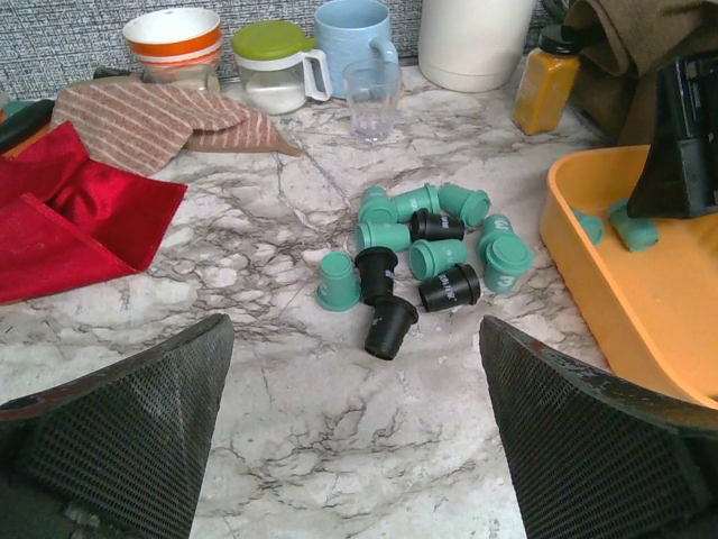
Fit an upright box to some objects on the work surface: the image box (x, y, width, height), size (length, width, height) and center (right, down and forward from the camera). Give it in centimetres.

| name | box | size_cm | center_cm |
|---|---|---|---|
| black plastic cup | [365, 295, 53, 65] | [4.0, 3.1, 3.4] | [2.3, 4.7, 32.8] |
| black plastic cup | [418, 264, 63, 48] | [4.4, 2.9, 3.3] | [7.0, 2.0, 35.0] |
| black plastic cup | [409, 209, 57, 34] | [4.8, 2.5, 3.1] | [6.9, -3.1, 39.2] |

